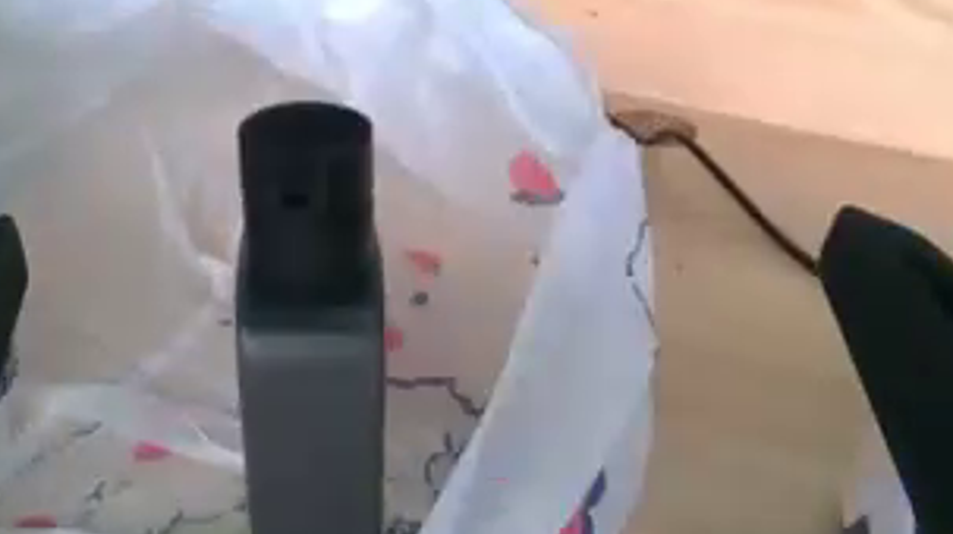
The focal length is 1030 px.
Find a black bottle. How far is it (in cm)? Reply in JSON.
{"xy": [312, 287], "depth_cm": 25.4}
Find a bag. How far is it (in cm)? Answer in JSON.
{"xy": [165, 1], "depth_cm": 35.8}
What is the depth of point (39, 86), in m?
0.359
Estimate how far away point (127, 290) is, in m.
0.423
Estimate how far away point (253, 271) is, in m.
0.259
